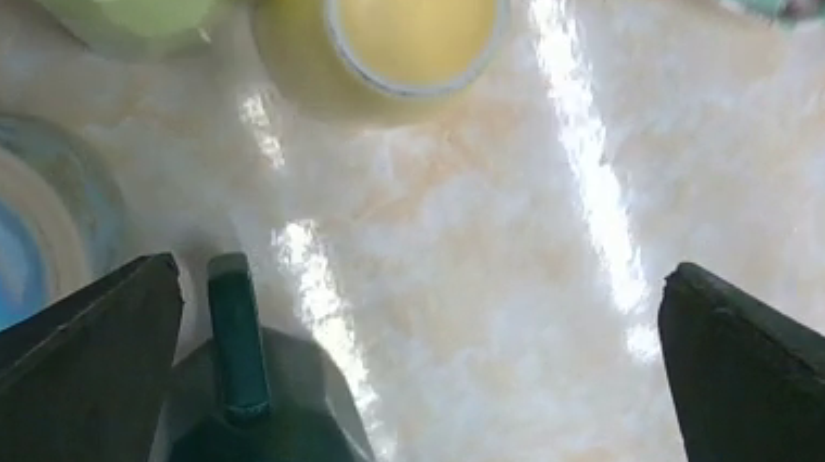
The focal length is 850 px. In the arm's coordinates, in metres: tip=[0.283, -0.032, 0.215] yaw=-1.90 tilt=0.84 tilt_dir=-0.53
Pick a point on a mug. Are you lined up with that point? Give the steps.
Mug: at (381, 18)
Going straight down, the gripper lands at: (311, 200)
Gap right in the image ~ 0.011 m
Gap up in the image ~ 0.060 m
Image right, in the arm's axes = (cos(yaw), sin(yaw)) = (cos(-1.90), sin(-1.90)) = (-0.323, -0.946)
Image up, in the arm's axes = (-sin(yaw), cos(yaw)) = (0.946, -0.323)
Move = gap right * image right + gap up * image up = 0.011 * (-0.323, -0.946) + 0.060 * (0.946, -0.323) = (0.053, -0.030) m
Goal = tip + move = (0.283, -0.032) + (0.053, -0.030) = (0.336, -0.062) m
Distance to move = sqrt(0.053**2 + (-0.030)**2) = 0.061 m
Lined up (within 0.02 m)? 0.061 >= 0.02, so no
